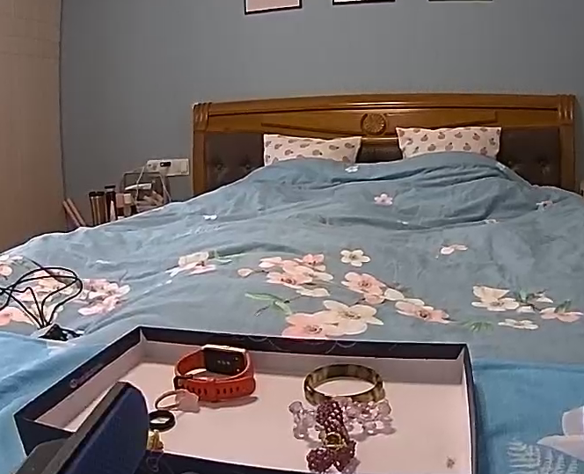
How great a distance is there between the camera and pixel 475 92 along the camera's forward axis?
2.298 m

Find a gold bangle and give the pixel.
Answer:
(346,382)

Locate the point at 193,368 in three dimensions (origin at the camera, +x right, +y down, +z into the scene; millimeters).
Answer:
(-88, 113, 457)

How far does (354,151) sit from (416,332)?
1699 millimetres

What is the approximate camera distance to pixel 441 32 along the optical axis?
228.9 cm

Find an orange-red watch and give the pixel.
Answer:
[216,375]

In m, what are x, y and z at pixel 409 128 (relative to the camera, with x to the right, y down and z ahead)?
(0.513, -0.480, 2.316)

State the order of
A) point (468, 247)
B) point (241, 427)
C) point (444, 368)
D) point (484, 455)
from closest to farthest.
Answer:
1. point (484, 455)
2. point (241, 427)
3. point (444, 368)
4. point (468, 247)

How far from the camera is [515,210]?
1756 millimetres

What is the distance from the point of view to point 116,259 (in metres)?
1.270

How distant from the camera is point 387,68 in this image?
2.394 metres

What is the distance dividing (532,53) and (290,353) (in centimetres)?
224.5

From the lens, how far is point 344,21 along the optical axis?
7.905ft

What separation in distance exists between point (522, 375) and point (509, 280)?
0.663m

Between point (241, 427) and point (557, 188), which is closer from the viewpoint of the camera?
point (241, 427)

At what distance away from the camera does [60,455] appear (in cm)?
8.2

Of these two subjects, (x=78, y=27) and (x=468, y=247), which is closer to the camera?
(x=468, y=247)

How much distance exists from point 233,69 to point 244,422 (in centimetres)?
245.0

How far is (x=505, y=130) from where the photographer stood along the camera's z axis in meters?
2.163
